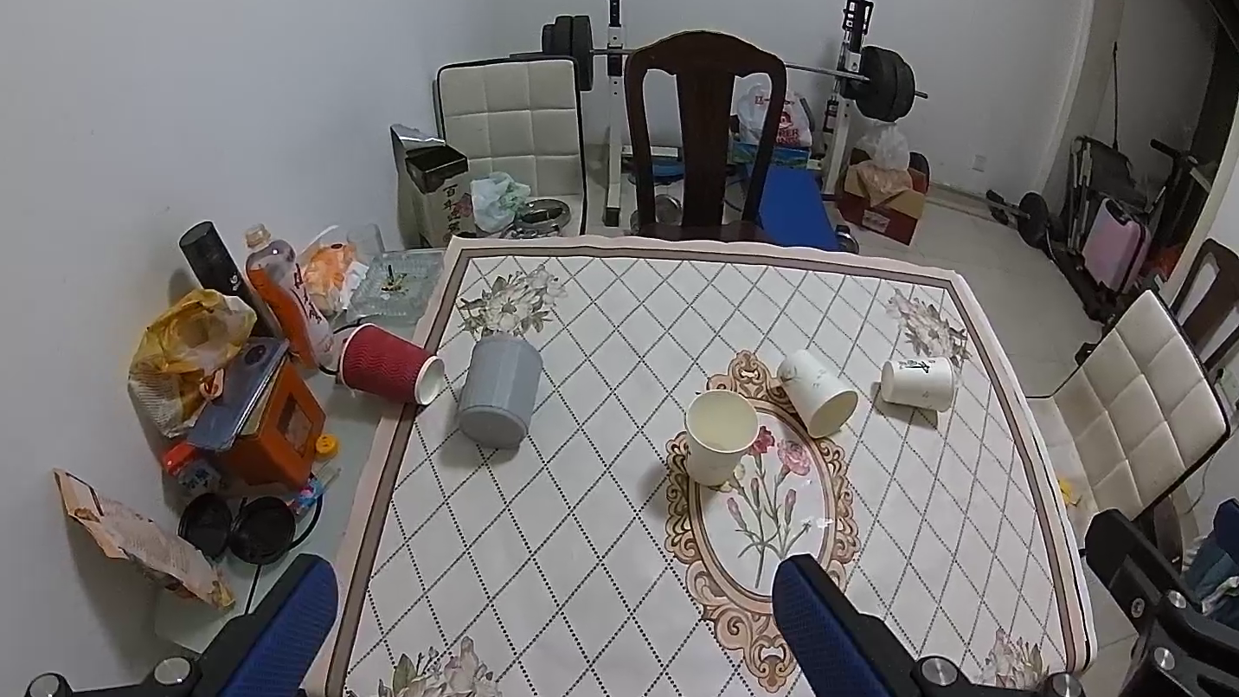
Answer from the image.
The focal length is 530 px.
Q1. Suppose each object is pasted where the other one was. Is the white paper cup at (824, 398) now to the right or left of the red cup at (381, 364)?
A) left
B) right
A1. A

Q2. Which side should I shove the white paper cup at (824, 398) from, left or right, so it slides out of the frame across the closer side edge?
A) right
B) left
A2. B

